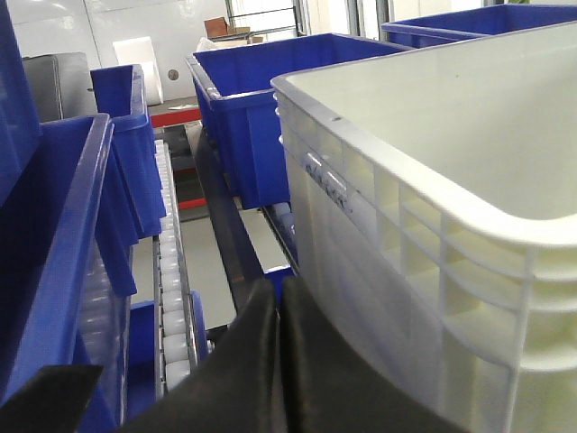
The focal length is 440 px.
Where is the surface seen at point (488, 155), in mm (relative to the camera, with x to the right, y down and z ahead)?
(207, -42, 442)

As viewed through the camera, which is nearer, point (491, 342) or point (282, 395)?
point (282, 395)

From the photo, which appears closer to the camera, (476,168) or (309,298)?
(309,298)

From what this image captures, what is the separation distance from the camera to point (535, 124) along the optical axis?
0.441 m

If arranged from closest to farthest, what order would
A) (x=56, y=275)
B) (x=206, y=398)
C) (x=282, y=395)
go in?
(x=206, y=398)
(x=282, y=395)
(x=56, y=275)

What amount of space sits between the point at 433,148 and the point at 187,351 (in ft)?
1.013

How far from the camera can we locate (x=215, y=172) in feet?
2.493

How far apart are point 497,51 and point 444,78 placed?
0.056 m

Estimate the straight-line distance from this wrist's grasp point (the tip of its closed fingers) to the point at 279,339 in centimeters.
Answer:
1.2

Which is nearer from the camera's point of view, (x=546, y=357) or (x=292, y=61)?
(x=546, y=357)

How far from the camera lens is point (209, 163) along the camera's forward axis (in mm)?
800

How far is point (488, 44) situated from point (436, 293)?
0.316 m

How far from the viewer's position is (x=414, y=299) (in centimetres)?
19.7

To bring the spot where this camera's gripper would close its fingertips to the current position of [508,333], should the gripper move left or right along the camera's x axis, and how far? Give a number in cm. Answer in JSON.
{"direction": "right", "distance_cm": 7.1}

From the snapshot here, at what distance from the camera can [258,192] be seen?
63.3cm

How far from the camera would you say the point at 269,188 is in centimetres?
62.5

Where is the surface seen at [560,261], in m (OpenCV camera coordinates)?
(0.076, 0.017, 0.120)

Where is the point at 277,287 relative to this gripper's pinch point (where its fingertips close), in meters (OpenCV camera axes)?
(-0.001, 0.062, 0.342)

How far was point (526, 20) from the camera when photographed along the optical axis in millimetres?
1016

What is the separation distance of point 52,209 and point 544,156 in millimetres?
548

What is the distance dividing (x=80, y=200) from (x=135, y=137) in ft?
0.794

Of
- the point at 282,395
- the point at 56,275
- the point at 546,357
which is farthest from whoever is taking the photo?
the point at 56,275

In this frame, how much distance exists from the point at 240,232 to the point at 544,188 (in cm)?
34.5

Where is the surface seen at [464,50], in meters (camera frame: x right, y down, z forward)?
(0.166, -0.131, 0.399)

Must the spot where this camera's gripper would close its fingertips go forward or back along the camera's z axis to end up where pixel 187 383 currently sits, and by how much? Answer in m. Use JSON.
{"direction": "back", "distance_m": 0.049}

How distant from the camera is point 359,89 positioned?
0.384 metres

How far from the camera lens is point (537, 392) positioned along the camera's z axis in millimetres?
148
